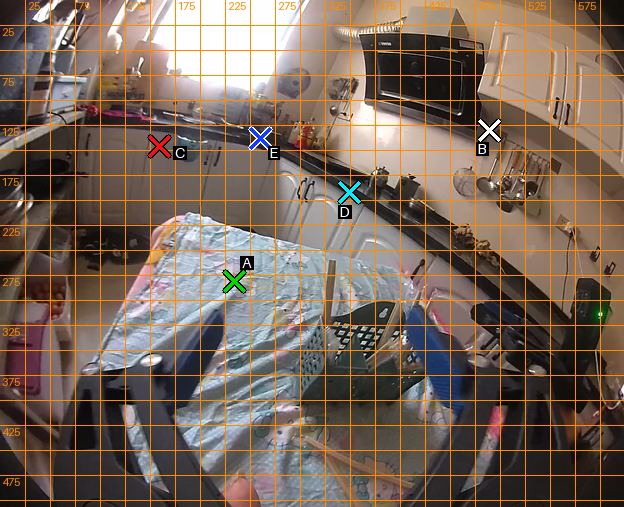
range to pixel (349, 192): 106.2 cm.
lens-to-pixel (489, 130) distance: 97.2 cm.
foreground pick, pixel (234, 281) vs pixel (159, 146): Pixel (234, 281).
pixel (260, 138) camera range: 157.4 cm.
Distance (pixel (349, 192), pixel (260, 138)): 91.0 cm.
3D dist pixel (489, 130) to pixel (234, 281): 147.8 cm.
